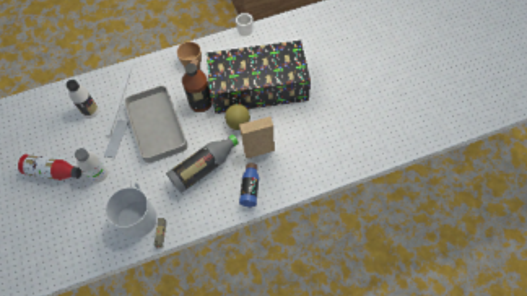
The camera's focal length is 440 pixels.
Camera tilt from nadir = 30 degrees
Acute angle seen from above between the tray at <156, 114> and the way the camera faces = 18 degrees
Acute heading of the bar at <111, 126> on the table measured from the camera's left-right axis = 83 degrees
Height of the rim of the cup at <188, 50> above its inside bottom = 5.0cm
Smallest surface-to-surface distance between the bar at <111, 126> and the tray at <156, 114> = 1.9cm
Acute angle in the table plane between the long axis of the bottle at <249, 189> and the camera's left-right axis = 85 degrees
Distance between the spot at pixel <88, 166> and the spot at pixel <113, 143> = 13.2cm
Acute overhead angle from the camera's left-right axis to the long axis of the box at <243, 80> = 8 degrees
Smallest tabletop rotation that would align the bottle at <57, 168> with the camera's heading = 75 degrees
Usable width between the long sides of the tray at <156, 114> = 11.4cm
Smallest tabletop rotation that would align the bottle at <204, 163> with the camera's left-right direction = 39 degrees
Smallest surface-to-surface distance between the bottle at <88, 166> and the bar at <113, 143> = 2.7cm
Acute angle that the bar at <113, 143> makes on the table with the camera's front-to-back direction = 15 degrees
